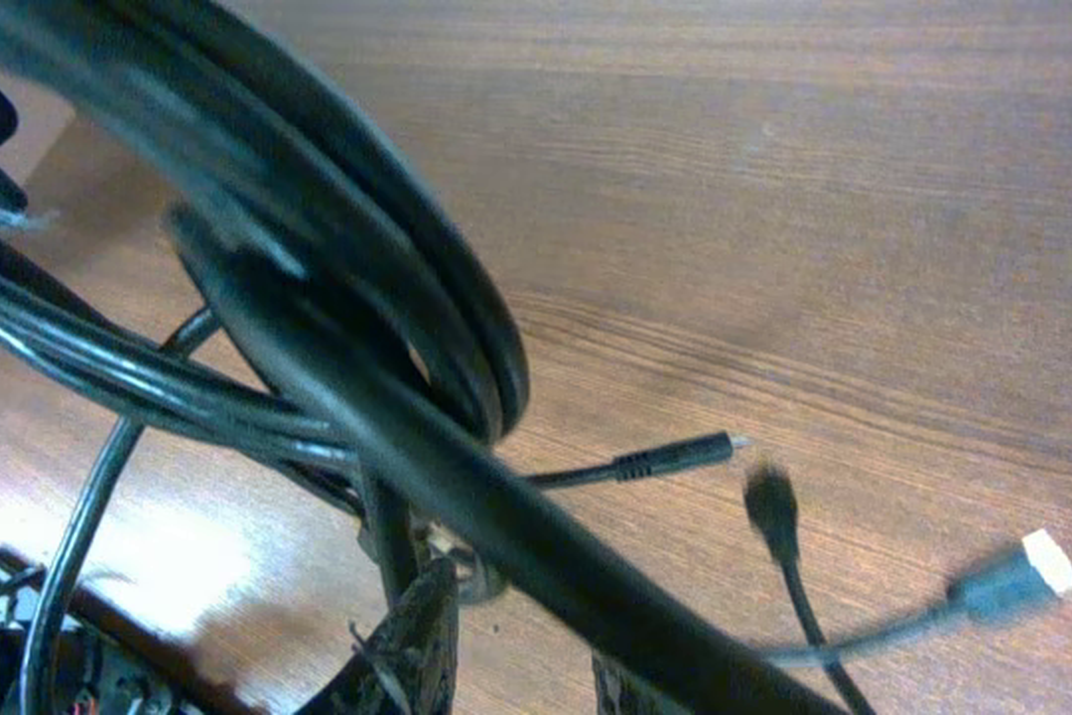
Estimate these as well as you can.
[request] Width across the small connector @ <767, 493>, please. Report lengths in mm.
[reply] 28
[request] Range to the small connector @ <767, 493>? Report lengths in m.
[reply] 0.394
